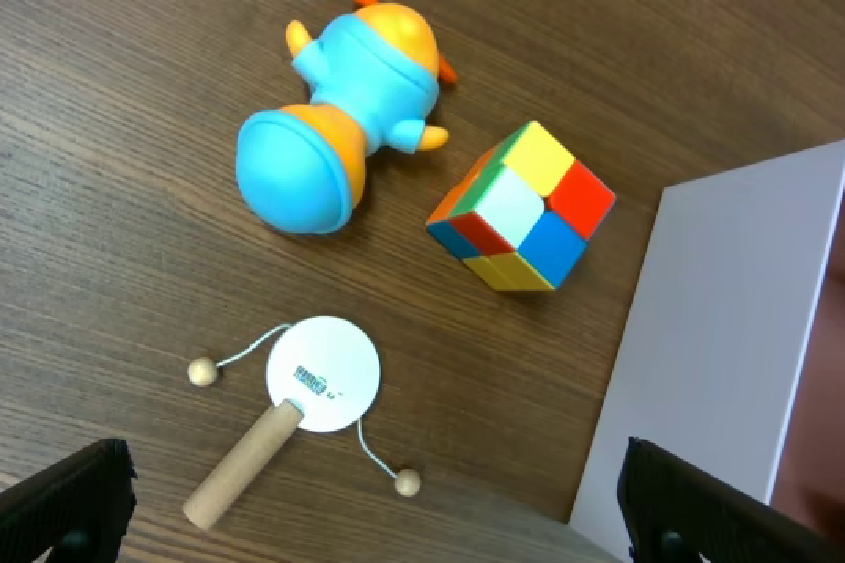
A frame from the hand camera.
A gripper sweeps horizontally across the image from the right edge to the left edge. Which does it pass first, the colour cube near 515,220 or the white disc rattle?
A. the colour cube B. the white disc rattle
A
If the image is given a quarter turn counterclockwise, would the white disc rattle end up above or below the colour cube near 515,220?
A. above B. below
B
